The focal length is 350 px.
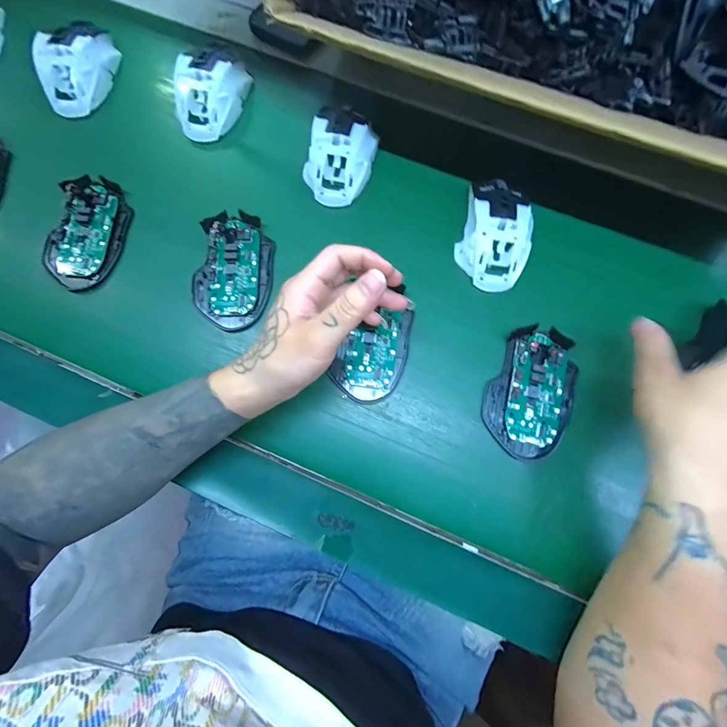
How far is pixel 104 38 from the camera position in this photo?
37.9cm

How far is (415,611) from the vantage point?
398 mm

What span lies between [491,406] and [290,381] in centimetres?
18.6

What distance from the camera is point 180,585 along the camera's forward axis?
43.2 centimetres

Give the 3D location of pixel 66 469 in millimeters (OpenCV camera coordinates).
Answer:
(-206, 73, 241)

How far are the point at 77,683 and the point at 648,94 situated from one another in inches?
22.33

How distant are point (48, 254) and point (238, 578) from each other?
1.321 feet

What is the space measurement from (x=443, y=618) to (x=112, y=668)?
0.319 m

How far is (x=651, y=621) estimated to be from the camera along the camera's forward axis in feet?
0.741

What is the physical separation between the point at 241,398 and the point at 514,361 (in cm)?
23.8

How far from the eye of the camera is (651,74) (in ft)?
0.952

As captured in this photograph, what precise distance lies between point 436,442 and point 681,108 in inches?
13.97

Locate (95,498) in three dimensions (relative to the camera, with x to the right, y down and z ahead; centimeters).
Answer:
(-19.4, 9.7, 25.2)

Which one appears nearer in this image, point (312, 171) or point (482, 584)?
point (482, 584)

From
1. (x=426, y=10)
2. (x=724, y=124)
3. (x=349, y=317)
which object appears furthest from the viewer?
(x=724, y=124)

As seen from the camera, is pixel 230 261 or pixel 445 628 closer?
pixel 230 261

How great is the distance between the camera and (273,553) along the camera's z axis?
0.424m

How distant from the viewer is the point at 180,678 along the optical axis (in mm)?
216

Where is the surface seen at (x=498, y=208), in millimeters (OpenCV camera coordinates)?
(124, -143, 322)

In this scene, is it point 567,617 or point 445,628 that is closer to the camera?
point 567,617

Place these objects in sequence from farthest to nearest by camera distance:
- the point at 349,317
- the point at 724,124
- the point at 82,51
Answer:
the point at 82,51, the point at 724,124, the point at 349,317

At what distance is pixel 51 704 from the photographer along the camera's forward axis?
0.180 metres

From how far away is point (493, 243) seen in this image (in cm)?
32.6
